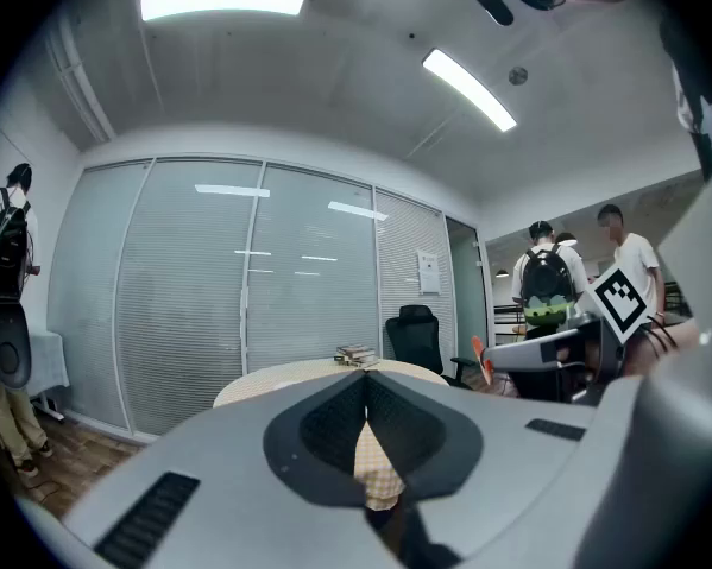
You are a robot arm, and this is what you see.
What's the distance to pixel (401,185) from the camera position, in m?
1.96 m
Can you tell if pixel (288,294) is closer to the camera than pixel (386,248)? Return a boolean.
true
I'd like to know the distance between pixel (309,214) and pixel (250,152). Give it in m.
0.84 m
Given pixel (250,152) and pixel (449,272), return the one closer to the camera.
pixel (250,152)
Give me the direct distance from pixel (386,248) to pixel (449,272). Give it in m.
0.96 m
How much distance separates the camera from pixel (309,214), in m?
1.43 m
What's the distance to pixel (376,273) from the camera position, in m?
1.62 m
